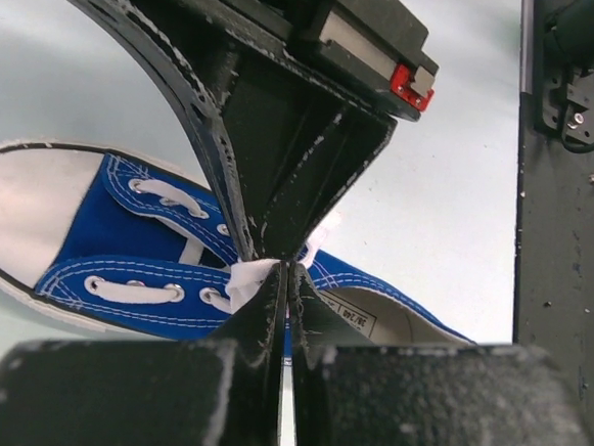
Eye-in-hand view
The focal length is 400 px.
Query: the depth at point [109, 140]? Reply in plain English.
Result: The camera is separated from point [109, 140] by 22.7 cm.
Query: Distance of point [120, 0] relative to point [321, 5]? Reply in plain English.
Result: In the real scene, point [321, 5] and point [120, 0] are separated by 4.6 cm, point to point.
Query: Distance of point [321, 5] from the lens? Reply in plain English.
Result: Point [321, 5] is at a depth of 9.8 cm.
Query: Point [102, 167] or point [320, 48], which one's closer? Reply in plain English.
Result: Weighing point [320, 48] against point [102, 167] for camera distance, the nearer is point [320, 48].
